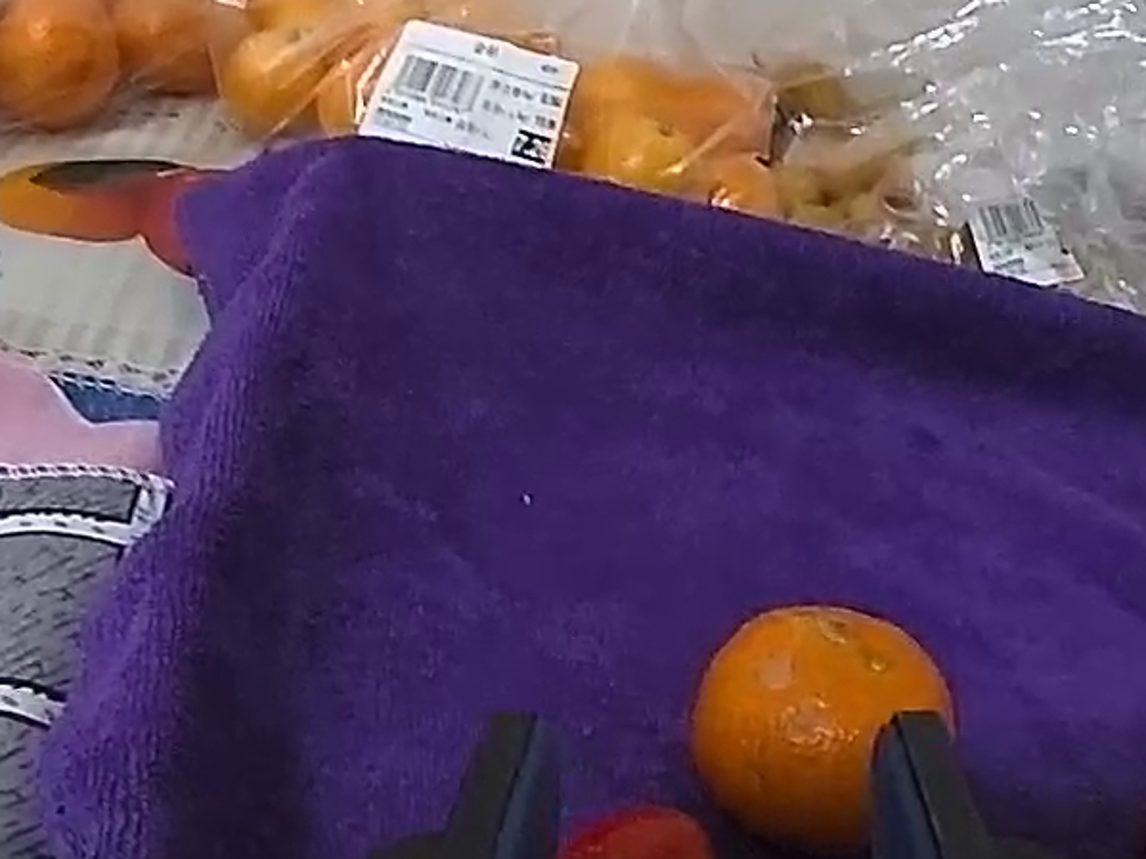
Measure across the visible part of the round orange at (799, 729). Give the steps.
True span ~ 3.9 cm
Edge pixels: (738, 823), (874, 617)
Span in pixels = sqrt((874 - 738)**2 + (823 - 617)**2) = 247 px
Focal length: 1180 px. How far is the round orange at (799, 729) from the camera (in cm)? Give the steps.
Depth = focal length * true span / span in pixels = 1180 * 3.9 / 247 = 18.6 cm
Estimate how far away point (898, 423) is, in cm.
28.3
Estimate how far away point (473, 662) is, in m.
0.192
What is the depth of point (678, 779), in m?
0.187
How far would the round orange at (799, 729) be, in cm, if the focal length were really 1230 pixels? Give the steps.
Depth = focal length * true span / span in pixels = 1230 * 3.9 / 247 = 19.4 cm
